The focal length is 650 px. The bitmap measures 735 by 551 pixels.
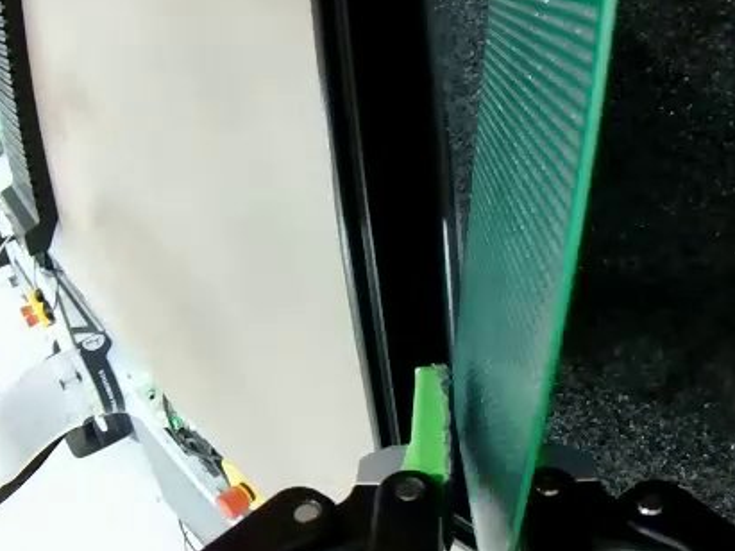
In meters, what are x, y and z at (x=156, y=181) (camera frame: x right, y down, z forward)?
(-0.131, -0.056, 0.382)

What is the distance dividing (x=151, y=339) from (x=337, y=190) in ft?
1.355

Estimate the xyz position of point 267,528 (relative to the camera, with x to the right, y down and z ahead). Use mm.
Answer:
(-17, 41, 100)

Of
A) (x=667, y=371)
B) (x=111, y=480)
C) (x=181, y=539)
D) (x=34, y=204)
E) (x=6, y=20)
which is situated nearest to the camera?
(x=667, y=371)

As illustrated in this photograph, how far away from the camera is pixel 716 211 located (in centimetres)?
11.2

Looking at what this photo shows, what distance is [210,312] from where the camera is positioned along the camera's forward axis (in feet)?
1.271

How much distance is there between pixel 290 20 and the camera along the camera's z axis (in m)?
0.216

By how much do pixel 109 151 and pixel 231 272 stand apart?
0.183 metres

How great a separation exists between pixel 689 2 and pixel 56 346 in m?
2.516

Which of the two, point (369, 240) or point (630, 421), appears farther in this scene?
point (369, 240)

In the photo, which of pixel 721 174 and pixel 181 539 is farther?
pixel 181 539

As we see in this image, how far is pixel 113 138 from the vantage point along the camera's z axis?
1.398ft

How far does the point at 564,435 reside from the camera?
0.171 metres

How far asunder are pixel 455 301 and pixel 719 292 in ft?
0.288

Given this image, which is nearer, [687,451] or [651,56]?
[651,56]

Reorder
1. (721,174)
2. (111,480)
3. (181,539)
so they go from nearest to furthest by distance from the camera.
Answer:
(721,174) < (181,539) < (111,480)

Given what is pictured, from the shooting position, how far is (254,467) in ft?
1.460

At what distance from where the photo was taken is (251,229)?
0.300m

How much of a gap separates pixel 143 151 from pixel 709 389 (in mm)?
349

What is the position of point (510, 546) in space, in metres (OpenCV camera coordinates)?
(0.023, 0.046, 0.099)

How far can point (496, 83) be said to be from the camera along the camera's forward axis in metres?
0.116

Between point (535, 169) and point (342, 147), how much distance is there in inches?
3.37

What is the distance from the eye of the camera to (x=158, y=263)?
436 mm
